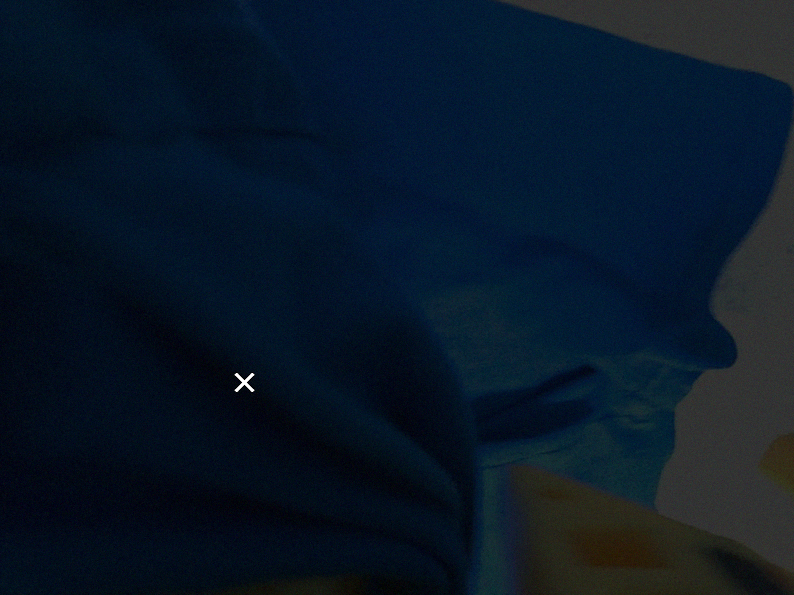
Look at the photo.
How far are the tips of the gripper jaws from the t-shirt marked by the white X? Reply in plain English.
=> 1.6 inches away.
